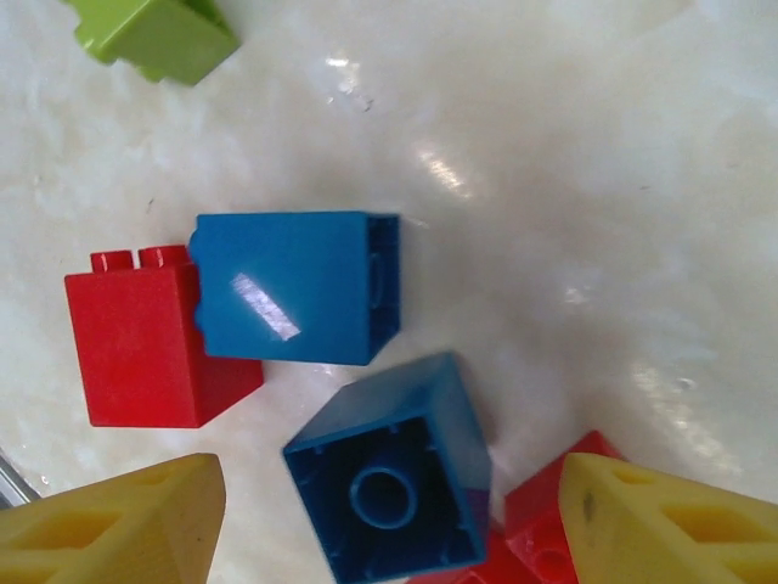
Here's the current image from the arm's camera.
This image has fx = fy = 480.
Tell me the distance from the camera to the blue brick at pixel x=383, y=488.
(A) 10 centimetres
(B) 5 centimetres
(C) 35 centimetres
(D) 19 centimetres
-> A
